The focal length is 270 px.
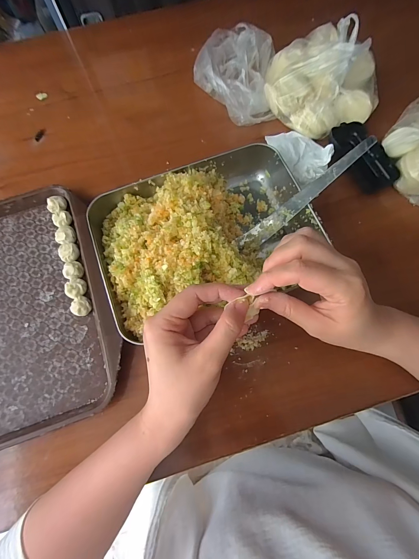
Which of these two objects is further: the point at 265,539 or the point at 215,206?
the point at 215,206

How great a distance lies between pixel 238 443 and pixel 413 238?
0.332m

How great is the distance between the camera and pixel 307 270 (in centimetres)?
20.6

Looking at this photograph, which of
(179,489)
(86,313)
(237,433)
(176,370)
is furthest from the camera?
(179,489)

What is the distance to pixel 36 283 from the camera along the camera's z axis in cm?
34.6

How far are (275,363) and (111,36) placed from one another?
70.4 cm

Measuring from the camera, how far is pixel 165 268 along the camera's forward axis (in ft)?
0.928

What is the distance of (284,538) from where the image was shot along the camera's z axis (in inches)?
8.89

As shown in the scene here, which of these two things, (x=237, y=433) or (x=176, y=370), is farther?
(x=237, y=433)

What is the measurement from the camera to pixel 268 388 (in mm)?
304

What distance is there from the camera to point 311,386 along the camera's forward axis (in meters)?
0.301

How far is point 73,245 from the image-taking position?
34.6cm

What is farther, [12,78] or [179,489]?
[12,78]

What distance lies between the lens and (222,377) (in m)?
0.309

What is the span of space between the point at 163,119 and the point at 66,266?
0.915 feet

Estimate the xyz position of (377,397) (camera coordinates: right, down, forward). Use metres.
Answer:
(0.186, 0.131, 0.300)

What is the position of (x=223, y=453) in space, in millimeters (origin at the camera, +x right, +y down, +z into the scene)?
(15, 183, 285)

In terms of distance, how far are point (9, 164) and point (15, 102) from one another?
0.127 metres

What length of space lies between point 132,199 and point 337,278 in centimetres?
26.1

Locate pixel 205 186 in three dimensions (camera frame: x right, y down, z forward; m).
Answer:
(-0.004, -0.106, 0.308)

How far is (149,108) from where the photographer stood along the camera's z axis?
1.444ft

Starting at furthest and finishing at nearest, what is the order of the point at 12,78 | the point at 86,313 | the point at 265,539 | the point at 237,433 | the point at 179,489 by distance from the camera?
the point at 12,78, the point at 179,489, the point at 86,313, the point at 237,433, the point at 265,539

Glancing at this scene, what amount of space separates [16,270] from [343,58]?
0.505 meters
